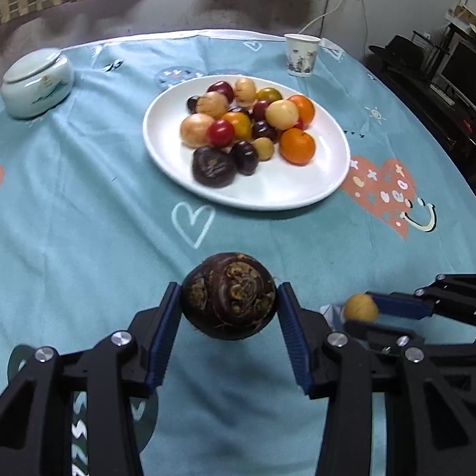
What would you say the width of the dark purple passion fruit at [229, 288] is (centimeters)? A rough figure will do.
4 cm

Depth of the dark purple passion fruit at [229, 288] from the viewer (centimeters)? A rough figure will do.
11 cm from the camera.

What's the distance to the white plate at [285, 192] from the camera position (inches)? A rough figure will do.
I'd say 11 in.

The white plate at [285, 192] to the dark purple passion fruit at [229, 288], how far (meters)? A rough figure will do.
They're about 0.20 m apart.

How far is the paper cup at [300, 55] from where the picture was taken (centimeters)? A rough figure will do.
That's 43 cm.

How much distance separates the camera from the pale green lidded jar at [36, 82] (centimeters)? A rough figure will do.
29 cm from the camera.

